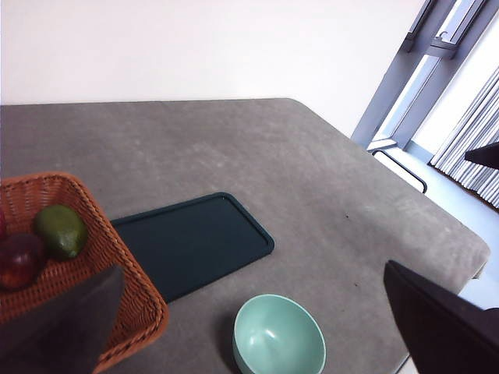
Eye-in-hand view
If someone looks at a mirrored copy of this photo, which side, left or right, should they search for the red apple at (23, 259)? right
Is more or less of the brown wicker basket at (143, 313) found on the photo's right half than on its left half? less
